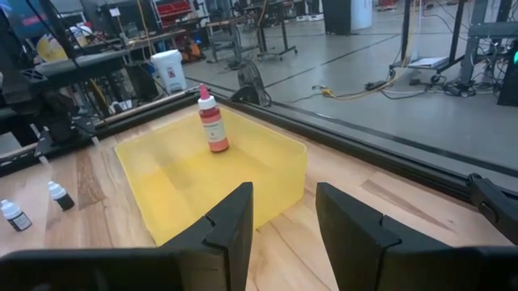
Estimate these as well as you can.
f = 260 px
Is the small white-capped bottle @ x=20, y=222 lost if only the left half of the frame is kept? no
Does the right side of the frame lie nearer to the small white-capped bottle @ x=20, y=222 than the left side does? no
